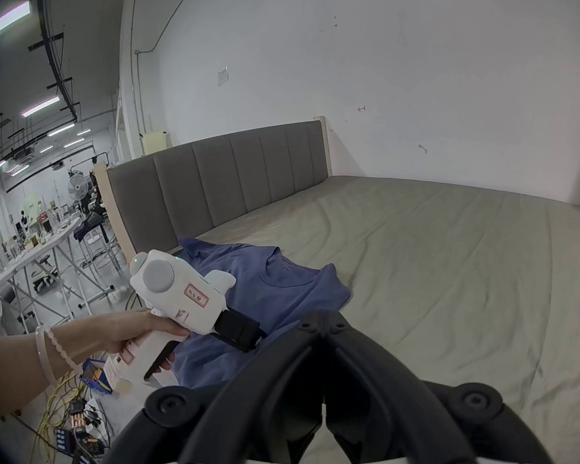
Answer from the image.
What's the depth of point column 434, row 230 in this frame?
approx. 54.0 centimeters

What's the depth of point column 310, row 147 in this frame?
approx. 117.5 centimeters

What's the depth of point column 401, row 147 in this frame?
approx. 98.0 centimeters

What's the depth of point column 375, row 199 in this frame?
approx. 83.7 centimeters

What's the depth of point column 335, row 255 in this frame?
approx. 54.3 centimeters

